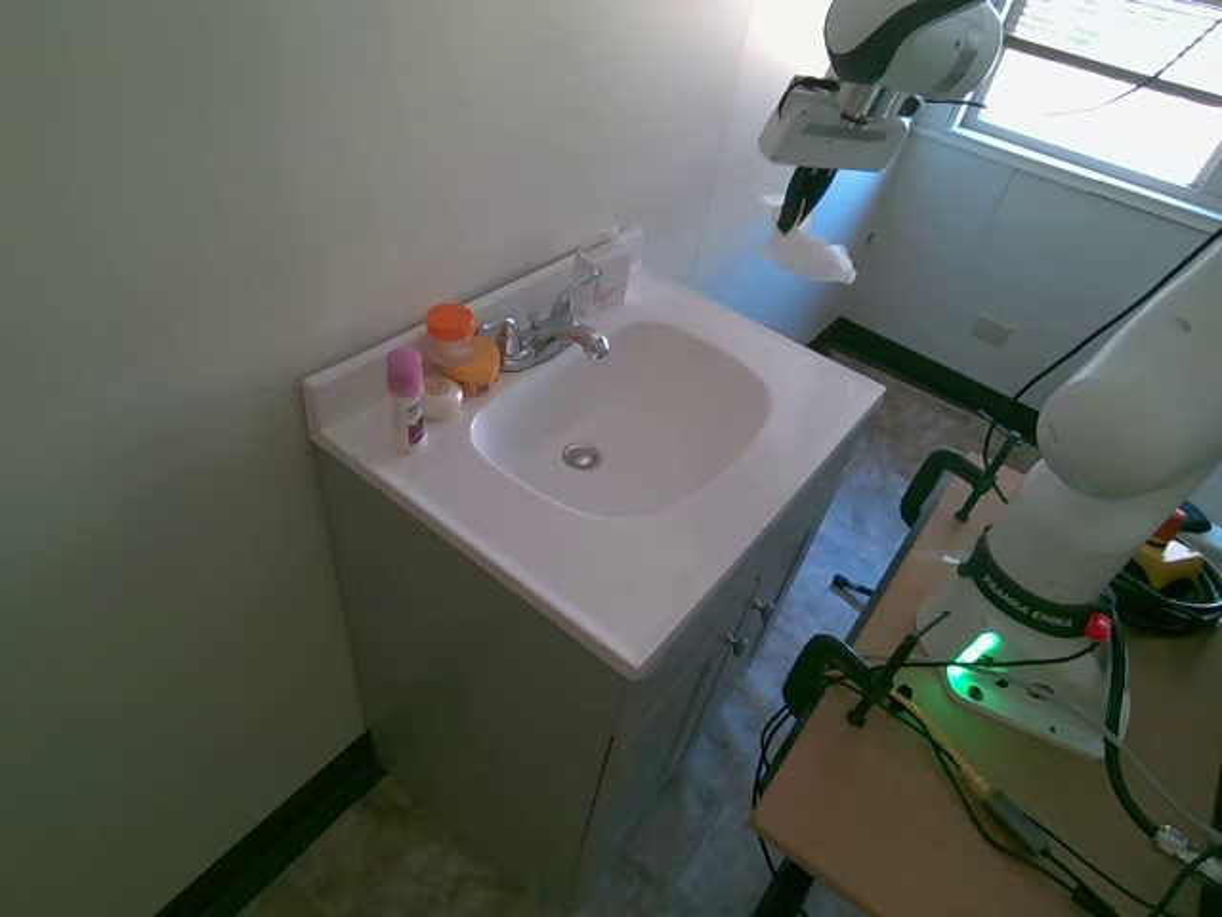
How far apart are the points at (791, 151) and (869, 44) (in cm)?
19.2
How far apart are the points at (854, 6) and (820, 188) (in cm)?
27.4
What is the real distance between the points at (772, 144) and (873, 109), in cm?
11.8
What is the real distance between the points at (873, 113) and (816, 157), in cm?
7.9
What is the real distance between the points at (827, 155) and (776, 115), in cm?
9.2
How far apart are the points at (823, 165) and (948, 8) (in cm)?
28.8
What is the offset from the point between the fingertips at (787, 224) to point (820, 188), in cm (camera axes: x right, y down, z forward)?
3.1, -3.3, -4.5
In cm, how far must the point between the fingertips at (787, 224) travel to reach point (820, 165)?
9.3
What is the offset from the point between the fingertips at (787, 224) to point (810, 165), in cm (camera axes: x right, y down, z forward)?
1.0, -4.9, -8.1
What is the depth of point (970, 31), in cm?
73.3
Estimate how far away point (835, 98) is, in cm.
87.1
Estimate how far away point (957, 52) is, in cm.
73.8
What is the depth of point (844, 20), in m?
0.72
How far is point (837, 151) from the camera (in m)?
0.93
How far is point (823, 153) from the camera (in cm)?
92.2
